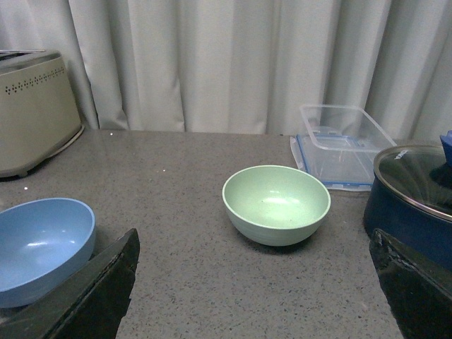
After flipping this image so left swaps with right, is the blue bowl at (47, 234) on the right or left?
Answer: right
Is the blue bowl at (47, 234) closer to the image's left edge than to its right edge?
Answer: yes
